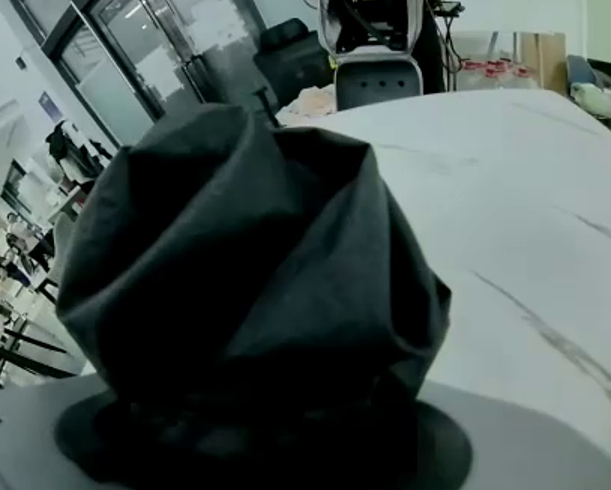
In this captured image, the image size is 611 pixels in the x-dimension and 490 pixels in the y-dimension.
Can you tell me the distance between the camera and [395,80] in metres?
0.72

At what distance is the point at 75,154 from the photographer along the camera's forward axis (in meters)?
1.97

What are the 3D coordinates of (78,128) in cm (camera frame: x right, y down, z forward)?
(-298.1, -167.6, 196.4)

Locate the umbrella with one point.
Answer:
[246,257]

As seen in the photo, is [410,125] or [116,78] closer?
[410,125]

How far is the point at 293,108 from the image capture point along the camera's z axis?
1.31 metres

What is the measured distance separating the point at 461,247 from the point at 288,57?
1845 mm

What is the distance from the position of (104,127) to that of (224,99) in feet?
6.62

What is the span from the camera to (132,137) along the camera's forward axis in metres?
2.56

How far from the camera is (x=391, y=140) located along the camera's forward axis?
28.3 centimetres

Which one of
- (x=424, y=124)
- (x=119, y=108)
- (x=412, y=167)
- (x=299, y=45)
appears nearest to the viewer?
(x=412, y=167)

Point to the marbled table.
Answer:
(563, 248)

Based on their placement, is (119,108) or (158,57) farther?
(119,108)

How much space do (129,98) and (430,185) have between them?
3566 mm

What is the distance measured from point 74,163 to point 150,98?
1.41m

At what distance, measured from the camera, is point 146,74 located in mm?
1934

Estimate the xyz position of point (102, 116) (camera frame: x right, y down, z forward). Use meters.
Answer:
(-2.821, -1.945, 2.238)

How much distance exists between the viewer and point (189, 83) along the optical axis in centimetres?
209.5

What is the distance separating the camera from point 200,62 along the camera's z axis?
192.4 cm
